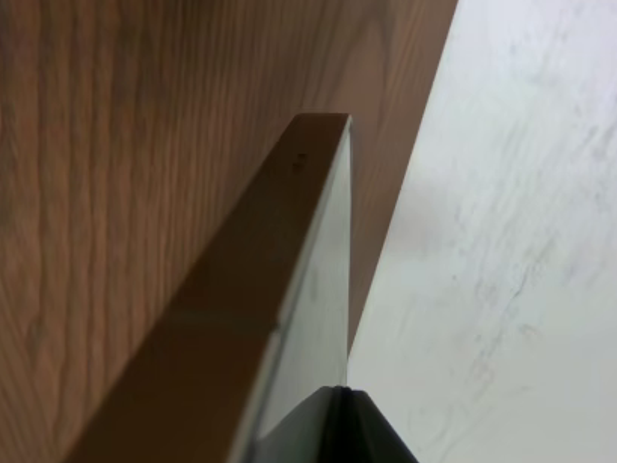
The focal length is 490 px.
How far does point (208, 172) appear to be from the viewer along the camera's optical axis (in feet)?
0.965

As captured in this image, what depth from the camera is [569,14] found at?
33.0 centimetres

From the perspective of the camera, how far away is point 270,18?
0.269 m

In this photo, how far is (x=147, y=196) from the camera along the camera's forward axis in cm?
27.1

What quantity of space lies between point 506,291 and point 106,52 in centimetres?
36.3

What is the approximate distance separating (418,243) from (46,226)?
342 millimetres

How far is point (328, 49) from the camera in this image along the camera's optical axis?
31.1cm

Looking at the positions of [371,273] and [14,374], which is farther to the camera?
[371,273]

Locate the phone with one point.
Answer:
(236, 320)

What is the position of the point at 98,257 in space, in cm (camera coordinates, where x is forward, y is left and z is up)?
(26.8, 11.8, -1.4)

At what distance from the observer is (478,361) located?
476 mm

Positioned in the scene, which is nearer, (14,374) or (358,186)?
(14,374)

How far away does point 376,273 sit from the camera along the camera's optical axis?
0.539 m

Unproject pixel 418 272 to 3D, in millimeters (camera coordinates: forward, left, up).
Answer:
(495, -109, -41)

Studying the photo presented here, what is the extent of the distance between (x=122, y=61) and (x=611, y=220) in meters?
0.332

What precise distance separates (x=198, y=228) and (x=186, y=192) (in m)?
0.032

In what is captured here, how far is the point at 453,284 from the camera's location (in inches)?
18.46

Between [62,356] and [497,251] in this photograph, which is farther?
[497,251]
